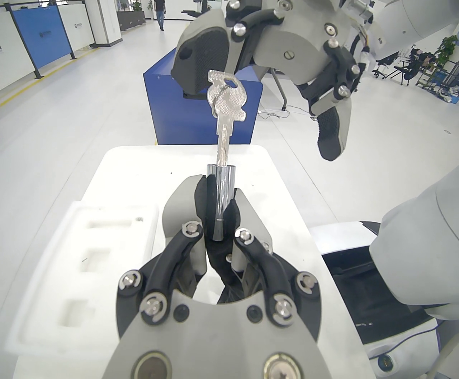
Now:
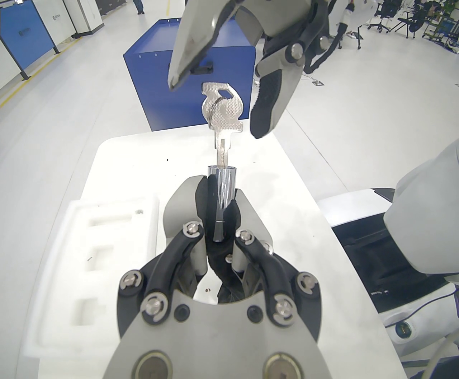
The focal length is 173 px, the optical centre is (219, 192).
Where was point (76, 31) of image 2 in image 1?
[95, 42]
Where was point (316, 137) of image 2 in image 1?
[310, 168]
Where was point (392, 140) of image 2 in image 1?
[381, 178]
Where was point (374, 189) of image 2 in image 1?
[362, 222]
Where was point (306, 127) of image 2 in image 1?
[302, 157]
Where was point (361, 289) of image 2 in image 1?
[347, 317]
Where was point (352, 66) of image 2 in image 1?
hidden
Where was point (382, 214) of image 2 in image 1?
[368, 246]
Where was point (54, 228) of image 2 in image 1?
[42, 227]
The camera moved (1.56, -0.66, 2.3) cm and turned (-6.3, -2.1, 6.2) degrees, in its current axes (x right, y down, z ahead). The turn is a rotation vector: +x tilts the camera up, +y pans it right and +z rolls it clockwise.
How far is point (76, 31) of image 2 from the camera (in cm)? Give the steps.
Same point in image 1: (95, 42)
Lens distortion: too large to triangulate
Estimated depth ≈ 404.7 cm
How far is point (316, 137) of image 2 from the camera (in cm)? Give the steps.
Same point in image 1: (310, 168)
Lens distortion: small
With the camera's turn undone = (310, 168) rotated by (6.3, 2.1, -6.2) degrees = (316, 137)
Parallax in x = 316 - 316 = 0 px, too small to triangulate
Estimated depth ≈ 152.0 cm
